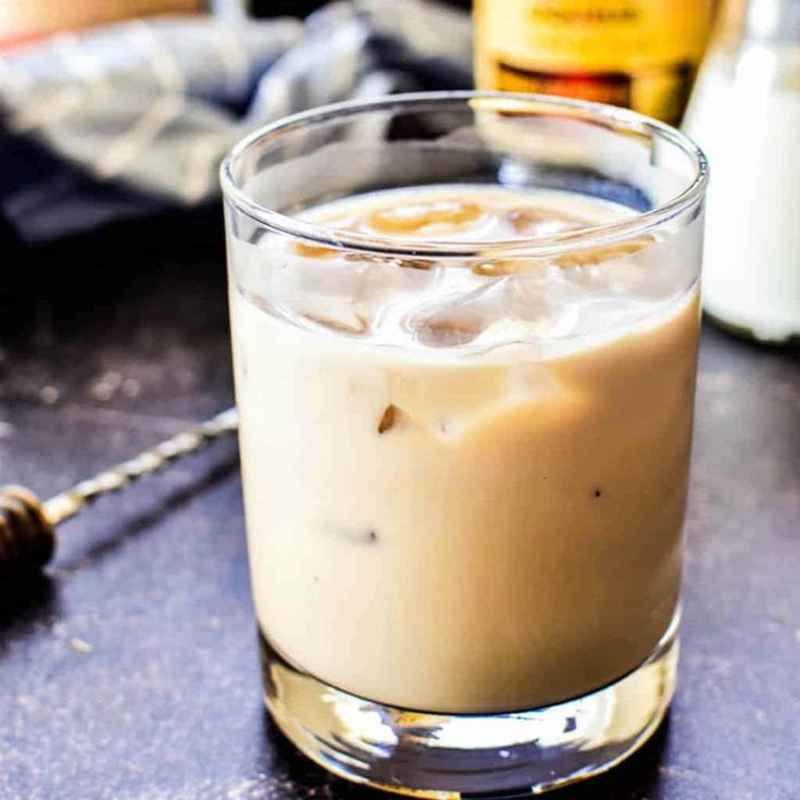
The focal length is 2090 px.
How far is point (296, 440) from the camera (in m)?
0.352
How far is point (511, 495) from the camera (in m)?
0.343
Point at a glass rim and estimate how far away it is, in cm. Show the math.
Location: (467, 247)
Edge pixels: (220, 182), (707, 173)
Apparent size = √((707 - 220)² + (182 - 173)²) = 487 px
True size ≈ 8.0 cm
Distance from the camera = focal length × true size / apparent size = 2090 × 8.0 / 487 = 34.3 cm
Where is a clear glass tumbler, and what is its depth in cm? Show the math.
Location: (466, 429)
Edge pixels: (461, 92), (466, 794)
Apparent size = √((466 - 461)² + (794 - 92)²) = 702 px
True size ≈ 12.0 cm
Distance from the camera = focal length × true size / apparent size = 2090 × 12.0 / 702 = 35.7 cm
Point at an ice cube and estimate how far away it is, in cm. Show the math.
Location: (494, 314)
Edge pixels: (404, 325), (572, 308)
Apparent size = √((572 - 404)² + (325 - 308)²) = 169 px
True size ≈ 2.7 cm
Distance from the camera = focal length × true size / apparent size = 2090 × 2.7 / 169 = 33.4 cm
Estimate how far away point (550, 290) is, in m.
0.334
